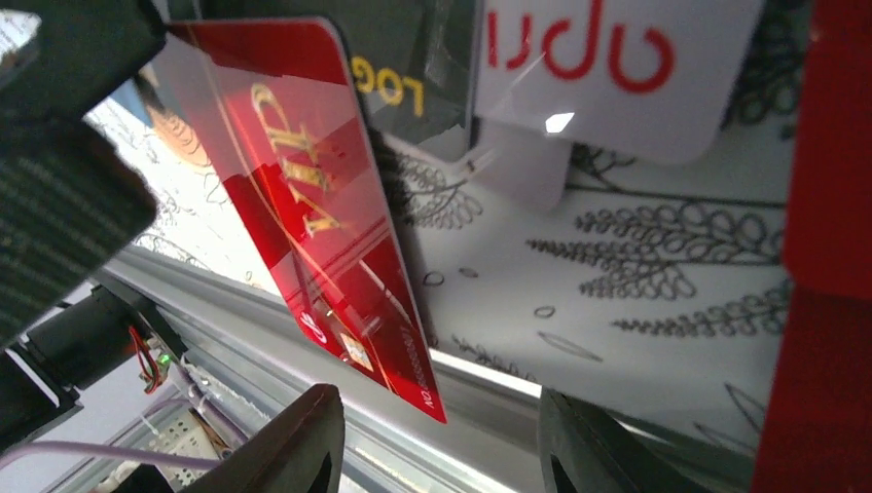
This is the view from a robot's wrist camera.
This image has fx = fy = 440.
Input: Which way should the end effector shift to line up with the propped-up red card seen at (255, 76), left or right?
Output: Left
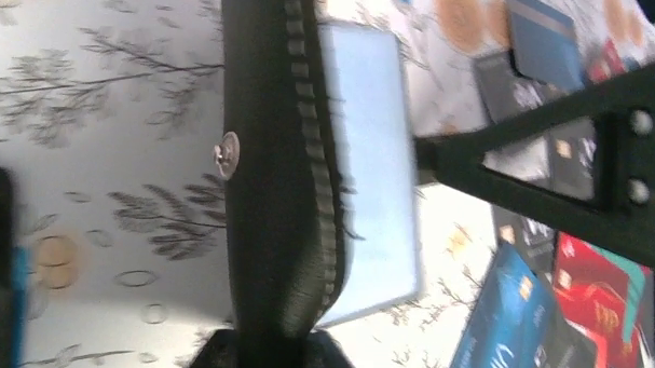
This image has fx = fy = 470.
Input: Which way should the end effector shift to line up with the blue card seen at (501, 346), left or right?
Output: Right
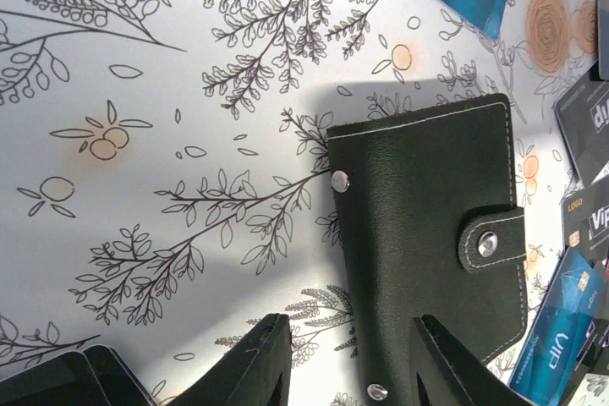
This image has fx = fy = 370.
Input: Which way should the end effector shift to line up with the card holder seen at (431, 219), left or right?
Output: Right
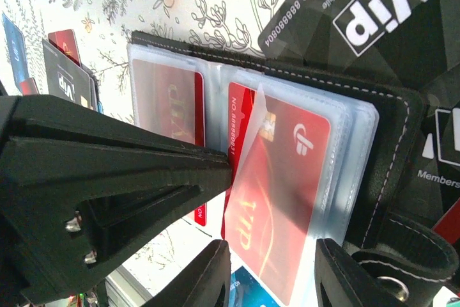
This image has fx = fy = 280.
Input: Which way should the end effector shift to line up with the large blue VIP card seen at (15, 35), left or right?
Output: Left
